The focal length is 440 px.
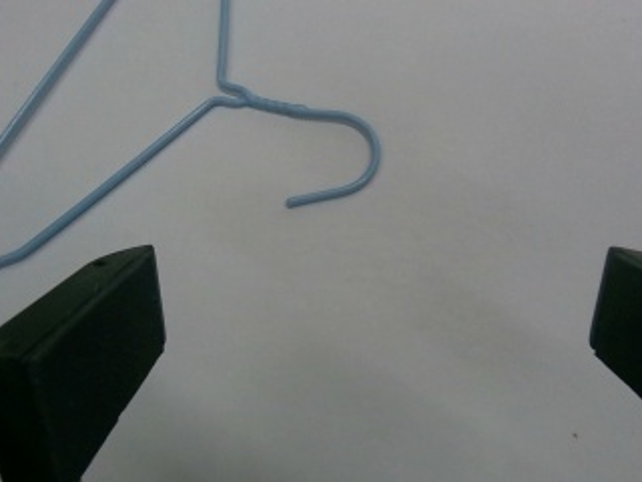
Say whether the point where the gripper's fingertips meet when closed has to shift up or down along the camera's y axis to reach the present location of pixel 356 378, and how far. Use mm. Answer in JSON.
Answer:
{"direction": "down", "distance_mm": 53}

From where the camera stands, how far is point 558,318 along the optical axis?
19.0 centimetres

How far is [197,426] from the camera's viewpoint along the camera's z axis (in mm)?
186

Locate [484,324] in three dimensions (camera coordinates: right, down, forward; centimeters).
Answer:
(7.3, 3.7, 19.2)

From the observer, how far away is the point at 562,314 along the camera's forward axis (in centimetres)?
19.1

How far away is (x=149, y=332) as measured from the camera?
0.086 meters

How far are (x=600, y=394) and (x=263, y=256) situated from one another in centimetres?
15.9

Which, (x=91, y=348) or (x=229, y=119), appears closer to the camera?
(x=91, y=348)

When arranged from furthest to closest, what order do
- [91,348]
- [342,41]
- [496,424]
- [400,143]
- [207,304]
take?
[342,41], [400,143], [207,304], [496,424], [91,348]

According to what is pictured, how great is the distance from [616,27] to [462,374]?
0.222 m

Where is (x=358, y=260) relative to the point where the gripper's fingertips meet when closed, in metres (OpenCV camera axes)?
(0.005, 0.003, 0.095)

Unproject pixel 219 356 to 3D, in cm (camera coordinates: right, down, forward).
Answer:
(-4.5, 5.1, 19.5)

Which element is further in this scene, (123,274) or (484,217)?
(484,217)

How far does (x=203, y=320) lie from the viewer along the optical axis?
0.202m

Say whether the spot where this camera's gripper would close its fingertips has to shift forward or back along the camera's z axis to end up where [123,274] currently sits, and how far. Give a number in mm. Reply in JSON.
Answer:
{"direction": "back", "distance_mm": 34}

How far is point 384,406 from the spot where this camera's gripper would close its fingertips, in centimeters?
9.6

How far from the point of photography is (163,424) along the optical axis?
18.7cm

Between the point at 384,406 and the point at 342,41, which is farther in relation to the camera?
the point at 342,41

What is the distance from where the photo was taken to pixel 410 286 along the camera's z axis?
0.201 m

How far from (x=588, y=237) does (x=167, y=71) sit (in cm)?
24.5

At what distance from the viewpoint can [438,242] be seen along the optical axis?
0.681ft

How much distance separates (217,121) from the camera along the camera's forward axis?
242 mm

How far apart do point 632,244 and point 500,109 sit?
0.094m

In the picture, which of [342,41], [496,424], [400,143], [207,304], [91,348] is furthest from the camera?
[342,41]

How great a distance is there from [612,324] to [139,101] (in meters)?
0.251

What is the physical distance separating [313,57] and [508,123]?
116mm

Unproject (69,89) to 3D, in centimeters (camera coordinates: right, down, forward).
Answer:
(-14.7, -8.8, 25.7)
